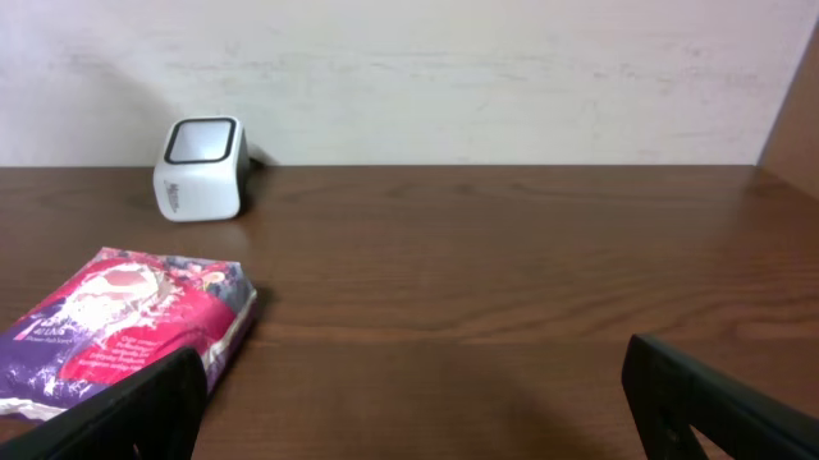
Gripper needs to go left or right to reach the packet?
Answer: left
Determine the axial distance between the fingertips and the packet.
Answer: approximately 14.3 cm
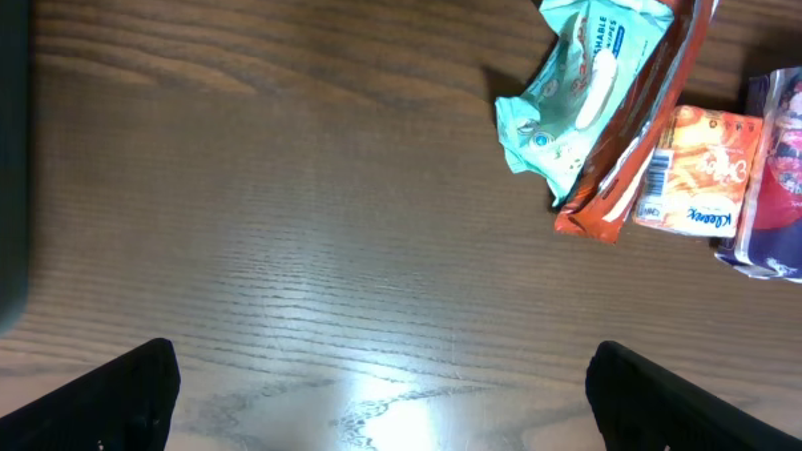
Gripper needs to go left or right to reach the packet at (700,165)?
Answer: right
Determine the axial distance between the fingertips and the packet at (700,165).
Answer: approximately 16.7 cm
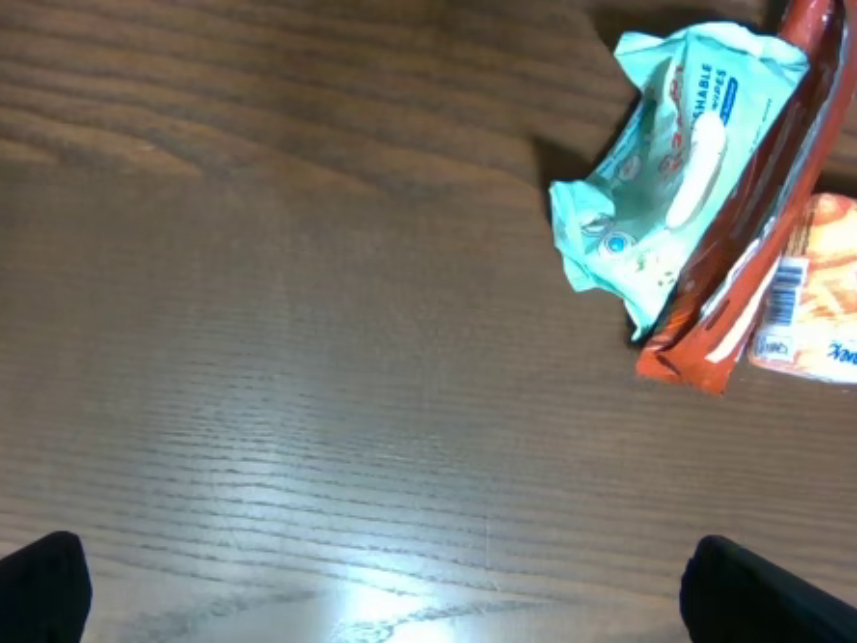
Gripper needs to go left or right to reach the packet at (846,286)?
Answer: right
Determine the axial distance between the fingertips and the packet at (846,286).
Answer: approximately 16.6 cm
